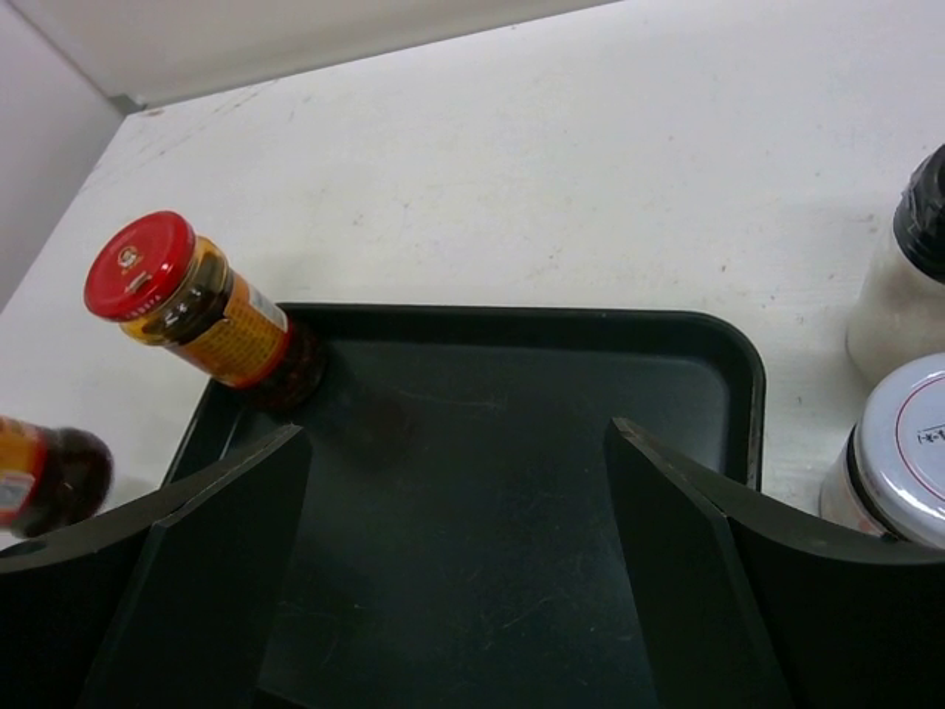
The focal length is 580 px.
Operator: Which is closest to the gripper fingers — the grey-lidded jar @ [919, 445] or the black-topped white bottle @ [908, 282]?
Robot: the grey-lidded jar
